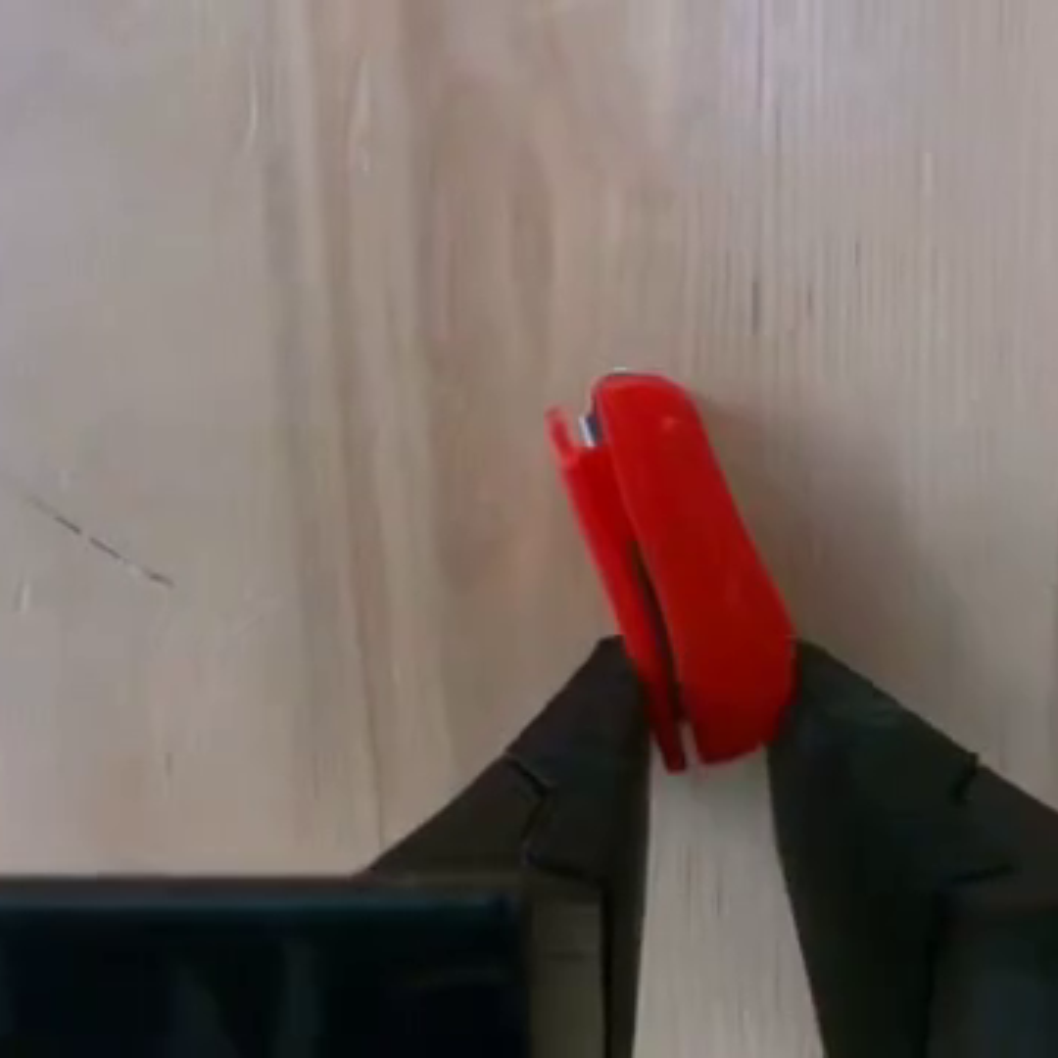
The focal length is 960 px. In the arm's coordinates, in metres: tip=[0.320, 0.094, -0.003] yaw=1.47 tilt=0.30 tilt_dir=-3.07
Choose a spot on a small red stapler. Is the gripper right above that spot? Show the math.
Small red stapler: pixel (677, 559)
Where the gripper would land: (708, 703)
Offset right in the image ≈ -0.004 m
Offset up in the image ≈ 0.018 m
Image right, in the arm's axes = (cos(yaw), sin(yaw)) = (cos(1.47), sin(1.47)) = (0.101, 0.995)
Image up, in the arm's axes = (-sin(yaw), cos(yaw)) = (-0.995, 0.101)
Move = offset right · image right + offset up · image up = -0.004 · (0.101, 0.995) + 0.018 · (-0.995, 0.101) = (-0.018, -0.002) m
New position = tip + move = (0.320, 0.094) + (-0.018, -0.002) = (0.302, 0.092) m
Length of the move = √((-0.018)² + (-0.002)²) = 0.018 m
Lined up (within 0.02 m)? 0.018 < 0.02, so yes
